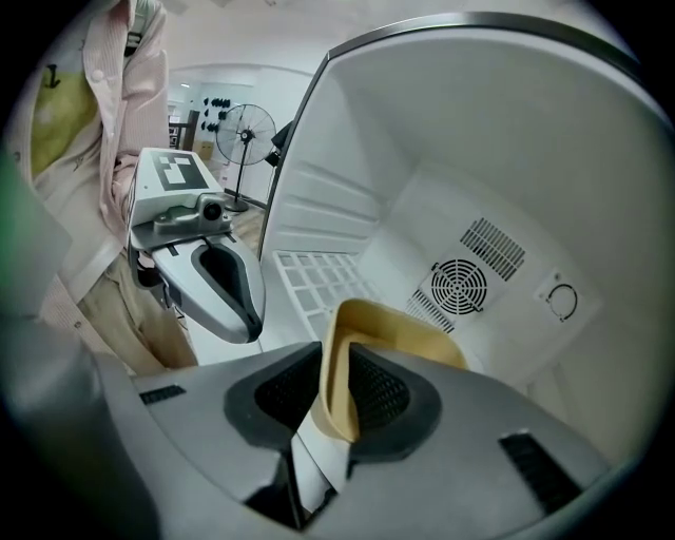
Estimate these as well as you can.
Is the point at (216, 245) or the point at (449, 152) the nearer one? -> point at (216, 245)
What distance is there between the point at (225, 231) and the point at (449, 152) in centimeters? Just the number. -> 28.9
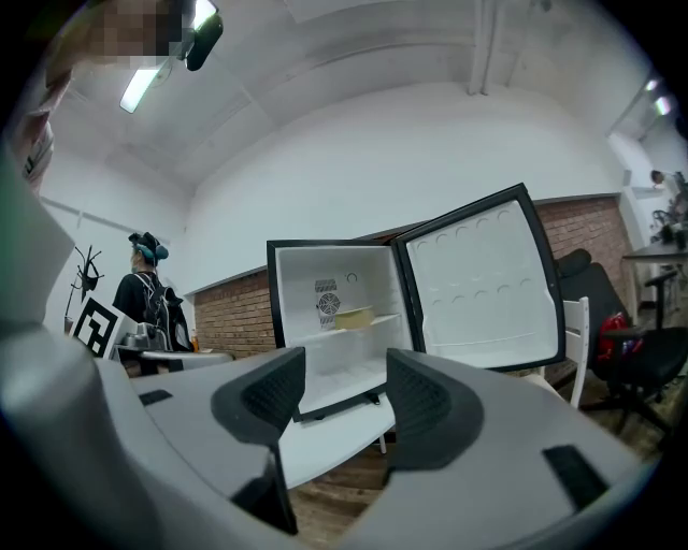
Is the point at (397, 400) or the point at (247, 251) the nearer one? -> point at (397, 400)
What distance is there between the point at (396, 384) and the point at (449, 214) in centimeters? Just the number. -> 47.8
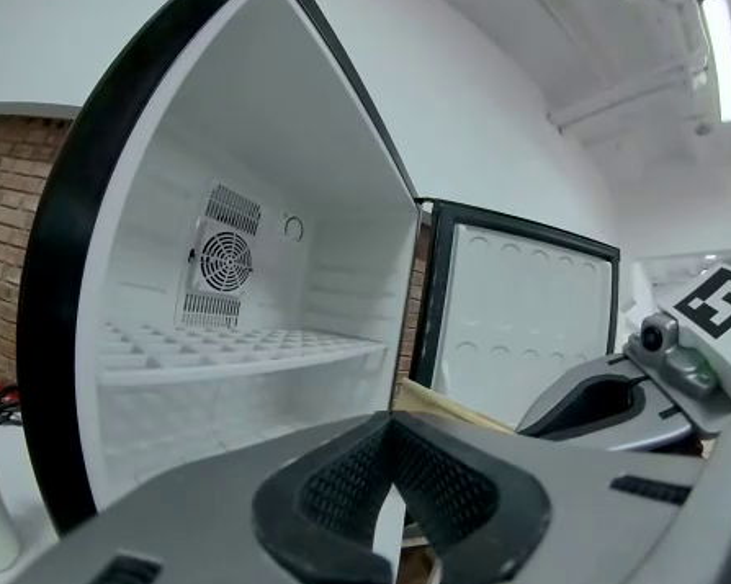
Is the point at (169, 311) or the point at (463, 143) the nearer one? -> point at (169, 311)
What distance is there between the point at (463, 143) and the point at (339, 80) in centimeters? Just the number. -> 108.2
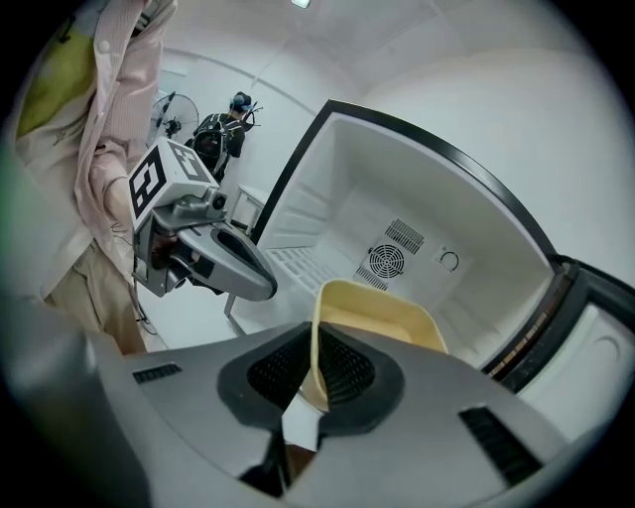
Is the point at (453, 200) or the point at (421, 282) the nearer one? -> point at (453, 200)
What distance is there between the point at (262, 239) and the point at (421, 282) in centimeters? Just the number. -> 35.8
